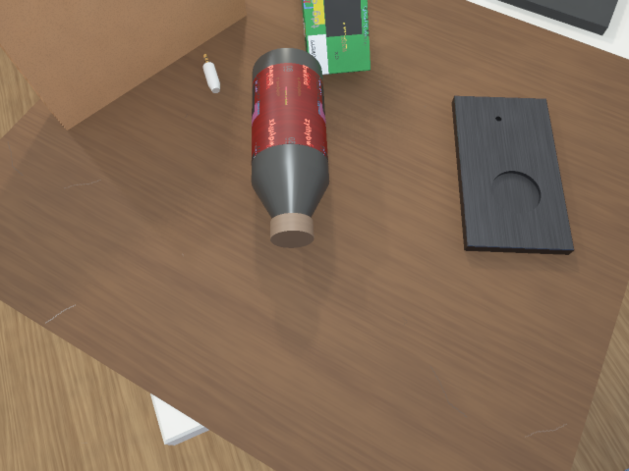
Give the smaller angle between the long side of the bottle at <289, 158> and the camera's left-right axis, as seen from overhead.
87 deg.
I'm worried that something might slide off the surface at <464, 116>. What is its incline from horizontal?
0 deg.
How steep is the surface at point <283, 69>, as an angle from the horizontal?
4 deg.
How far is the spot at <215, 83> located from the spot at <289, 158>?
0.134 m.
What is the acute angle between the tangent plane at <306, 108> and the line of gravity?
61 deg.
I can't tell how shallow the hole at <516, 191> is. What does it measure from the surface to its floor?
0.004 m.
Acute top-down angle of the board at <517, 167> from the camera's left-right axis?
87 deg.
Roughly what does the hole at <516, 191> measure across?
0.037 m.
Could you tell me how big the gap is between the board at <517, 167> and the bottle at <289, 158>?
0.103 m.
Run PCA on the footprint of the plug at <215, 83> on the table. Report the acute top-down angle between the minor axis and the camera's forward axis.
72 deg.
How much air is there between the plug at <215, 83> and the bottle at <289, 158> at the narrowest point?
0.036 m.
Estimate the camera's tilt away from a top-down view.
24 deg.
